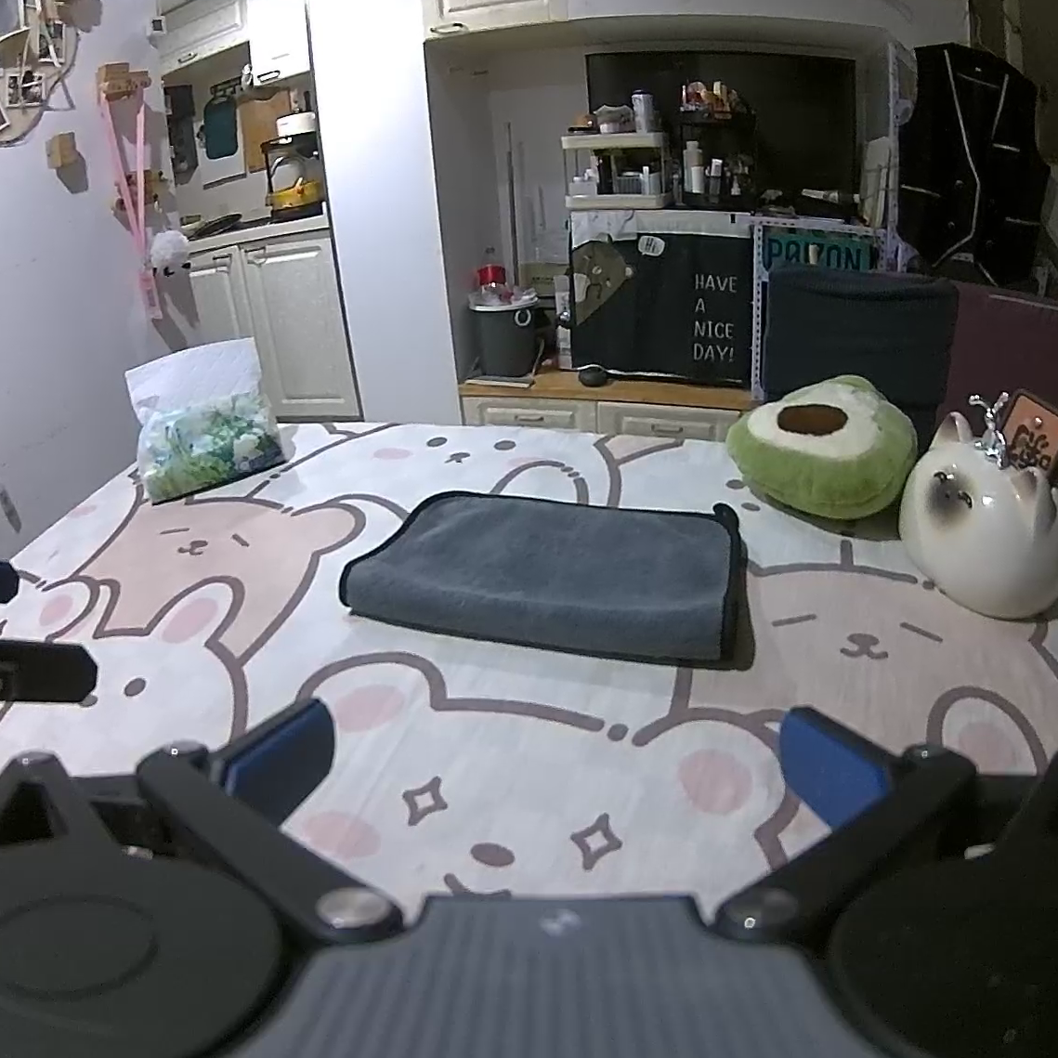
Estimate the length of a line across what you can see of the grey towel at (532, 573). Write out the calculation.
Actual span ≈ 30.4 cm
Edge pixels: (348, 564), (739, 585)
Span in the image = √((739 − 348)² + (585 − 564)²) = 392 px
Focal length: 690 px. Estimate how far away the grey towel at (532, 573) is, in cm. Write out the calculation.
Distance from the camera = focal length × actual span / span in the image = 690 × 30.4 / 392 = 53.5 cm
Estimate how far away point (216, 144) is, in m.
2.58
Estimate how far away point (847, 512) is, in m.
0.57
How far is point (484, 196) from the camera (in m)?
2.37
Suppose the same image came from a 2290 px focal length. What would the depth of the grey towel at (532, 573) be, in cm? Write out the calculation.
Distance from the camera = focal length × actual span / span in the image = 2290 × 30.4 / 392 = 177.6 cm
